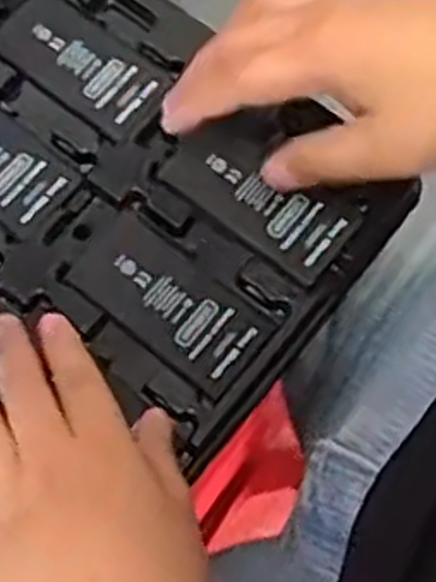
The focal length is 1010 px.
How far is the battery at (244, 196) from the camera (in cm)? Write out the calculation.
Opposite edges: (182, 139), (339, 254)
Physical size ≈ 8.6 cm
Size in pixels = √((339 − 182)² + (254 − 139)²) = 195 px
Depth = focal length × physical size ÷ size in pixels = 1010 × 8.6 ÷ 195 = 44.5 cm
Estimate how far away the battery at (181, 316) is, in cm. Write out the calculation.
Opposite edges: (93, 240), (247, 365)
Physical size ≈ 8.6 cm
Size in pixels = √((247 − 93)² + (365 − 240)²) = 198 px
Depth = focal length × physical size ÷ size in pixels = 1010 × 8.6 ÷ 198 = 43.9 cm
